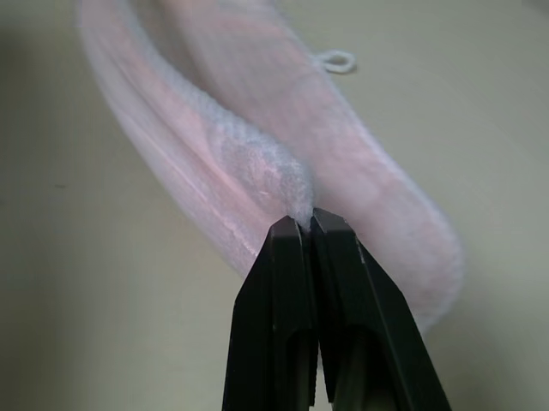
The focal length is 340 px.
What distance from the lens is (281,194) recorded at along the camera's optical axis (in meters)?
0.090

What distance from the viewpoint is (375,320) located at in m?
0.059

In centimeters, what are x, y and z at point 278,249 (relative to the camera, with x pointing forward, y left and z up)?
(7.2, -0.2, -0.9)

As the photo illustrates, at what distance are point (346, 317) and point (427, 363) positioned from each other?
1.5cm

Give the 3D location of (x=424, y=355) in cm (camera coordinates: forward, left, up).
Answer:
(5.7, -2.6, -2.6)

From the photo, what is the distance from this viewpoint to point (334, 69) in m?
0.287

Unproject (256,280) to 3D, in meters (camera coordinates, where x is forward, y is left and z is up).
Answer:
(0.069, 0.003, -0.015)

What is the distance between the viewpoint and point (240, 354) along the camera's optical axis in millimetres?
58

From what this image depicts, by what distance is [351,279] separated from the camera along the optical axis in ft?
0.211

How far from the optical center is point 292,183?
8.9 centimetres

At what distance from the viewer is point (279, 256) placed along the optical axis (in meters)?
0.070

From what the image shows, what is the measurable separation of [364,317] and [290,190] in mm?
40

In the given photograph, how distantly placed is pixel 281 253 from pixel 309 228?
0.052 ft

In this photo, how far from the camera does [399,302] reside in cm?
6.4

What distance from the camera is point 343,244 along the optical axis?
0.072 m
